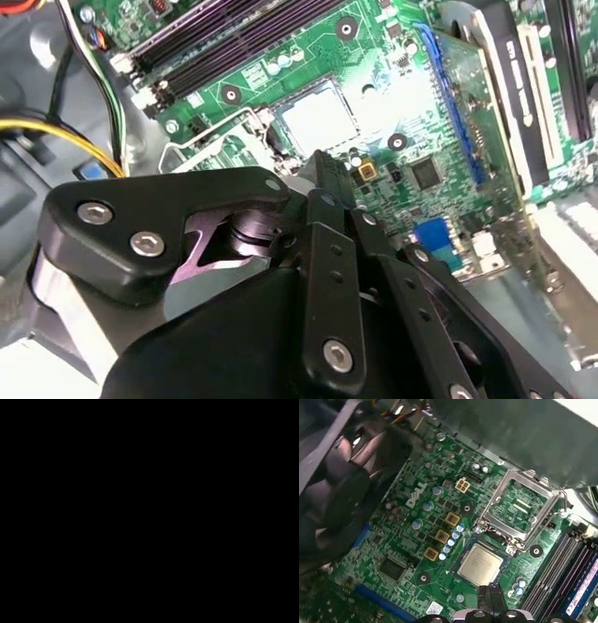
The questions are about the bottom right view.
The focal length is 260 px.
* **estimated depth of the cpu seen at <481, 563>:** 232 mm
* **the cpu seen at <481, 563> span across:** 34 mm
